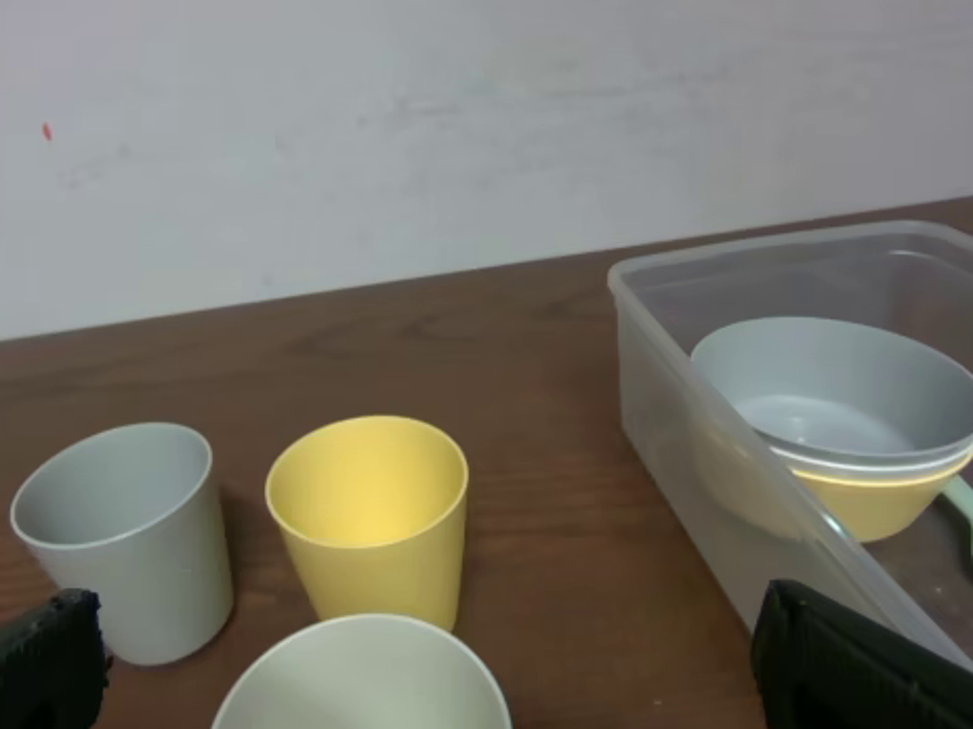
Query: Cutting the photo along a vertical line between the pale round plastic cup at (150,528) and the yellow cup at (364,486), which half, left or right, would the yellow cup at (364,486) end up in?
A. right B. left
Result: A. right
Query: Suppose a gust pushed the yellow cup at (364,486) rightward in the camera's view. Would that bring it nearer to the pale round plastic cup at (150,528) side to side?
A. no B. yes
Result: A. no
